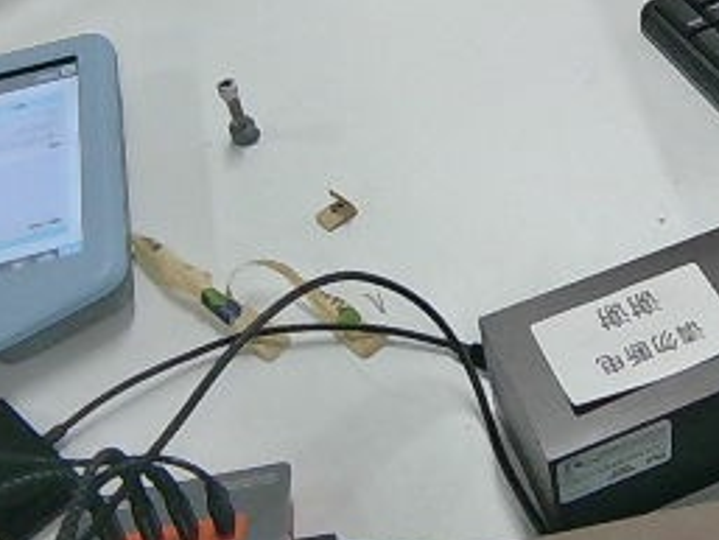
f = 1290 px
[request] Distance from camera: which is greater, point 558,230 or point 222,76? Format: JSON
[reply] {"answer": "point 222,76"}
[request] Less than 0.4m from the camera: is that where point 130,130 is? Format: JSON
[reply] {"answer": false}
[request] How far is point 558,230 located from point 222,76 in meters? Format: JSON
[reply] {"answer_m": 0.250}
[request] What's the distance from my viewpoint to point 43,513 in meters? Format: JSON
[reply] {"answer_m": 0.613}
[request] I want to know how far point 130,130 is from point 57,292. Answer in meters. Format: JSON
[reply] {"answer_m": 0.153}
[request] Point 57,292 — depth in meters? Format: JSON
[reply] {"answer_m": 0.668}
